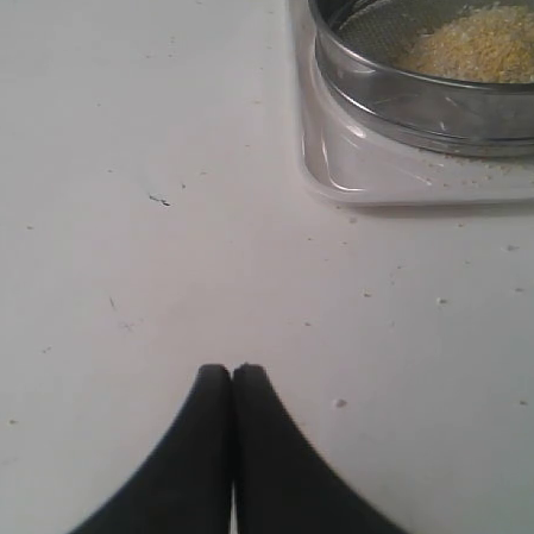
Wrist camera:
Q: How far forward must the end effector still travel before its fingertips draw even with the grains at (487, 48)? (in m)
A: Approx. 0.261 meters
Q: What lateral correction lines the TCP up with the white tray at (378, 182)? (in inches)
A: Right: 3.2 inches
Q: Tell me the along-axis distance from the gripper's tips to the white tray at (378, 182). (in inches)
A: Approx. 8.1 inches
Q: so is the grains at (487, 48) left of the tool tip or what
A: No
